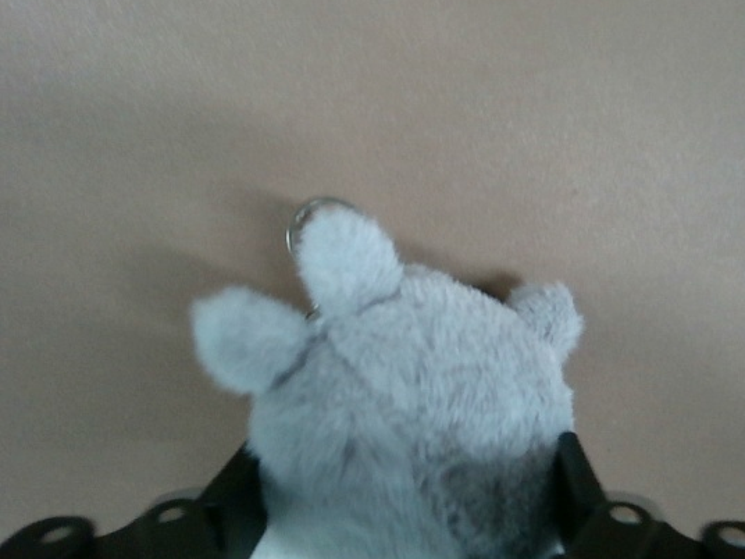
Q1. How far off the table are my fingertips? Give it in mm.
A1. Approximately 20 mm

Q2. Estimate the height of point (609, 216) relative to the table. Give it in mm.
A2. Approximately 0 mm

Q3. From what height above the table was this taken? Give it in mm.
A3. Approximately 169 mm

